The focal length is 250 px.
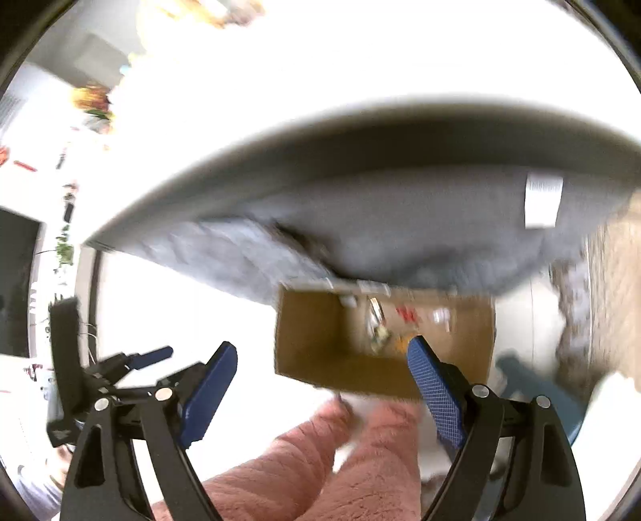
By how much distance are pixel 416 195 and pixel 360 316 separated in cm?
63.5

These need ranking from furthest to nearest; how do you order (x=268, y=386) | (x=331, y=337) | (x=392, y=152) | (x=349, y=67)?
(x=268, y=386)
(x=331, y=337)
(x=392, y=152)
(x=349, y=67)

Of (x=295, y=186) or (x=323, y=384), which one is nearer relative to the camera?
(x=295, y=186)

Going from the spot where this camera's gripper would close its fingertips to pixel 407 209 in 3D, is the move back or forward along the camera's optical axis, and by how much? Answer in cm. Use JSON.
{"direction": "forward", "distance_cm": 5.7}

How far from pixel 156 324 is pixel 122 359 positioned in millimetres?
1271

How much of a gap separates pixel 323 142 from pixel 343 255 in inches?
9.23

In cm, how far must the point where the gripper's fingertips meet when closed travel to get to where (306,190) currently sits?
9.9

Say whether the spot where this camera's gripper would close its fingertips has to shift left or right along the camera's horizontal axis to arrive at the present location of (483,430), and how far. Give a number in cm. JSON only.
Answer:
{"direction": "right", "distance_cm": 4.3}

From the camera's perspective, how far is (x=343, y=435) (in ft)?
1.941

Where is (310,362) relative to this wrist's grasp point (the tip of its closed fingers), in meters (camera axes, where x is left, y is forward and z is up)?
(0.032, 0.440, -0.165)

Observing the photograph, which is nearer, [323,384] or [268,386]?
[323,384]

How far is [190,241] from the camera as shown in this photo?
26.9cm

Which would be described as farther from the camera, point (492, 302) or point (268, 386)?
point (268, 386)

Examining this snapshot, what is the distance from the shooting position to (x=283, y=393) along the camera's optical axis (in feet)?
2.803

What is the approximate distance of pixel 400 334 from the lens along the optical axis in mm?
722

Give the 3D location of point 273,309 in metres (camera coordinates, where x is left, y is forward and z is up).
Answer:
(0.188, 0.919, -0.119)

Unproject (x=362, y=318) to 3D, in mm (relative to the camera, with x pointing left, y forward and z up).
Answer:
(-124, 764, -127)

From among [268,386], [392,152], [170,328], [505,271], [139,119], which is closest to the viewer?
[392,152]

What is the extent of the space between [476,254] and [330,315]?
0.457 metres

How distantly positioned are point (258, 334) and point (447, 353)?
0.686 meters

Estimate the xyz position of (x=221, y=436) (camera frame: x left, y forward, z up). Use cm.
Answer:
(48.4, 92.1, -75.3)

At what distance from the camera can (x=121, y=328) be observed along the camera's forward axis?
1377 millimetres

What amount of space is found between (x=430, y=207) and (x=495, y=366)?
2.298 feet

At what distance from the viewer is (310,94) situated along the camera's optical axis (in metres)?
0.087

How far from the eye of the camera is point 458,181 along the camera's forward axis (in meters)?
0.131

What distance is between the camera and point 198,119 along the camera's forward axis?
119 mm

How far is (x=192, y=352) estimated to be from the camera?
3.426 feet
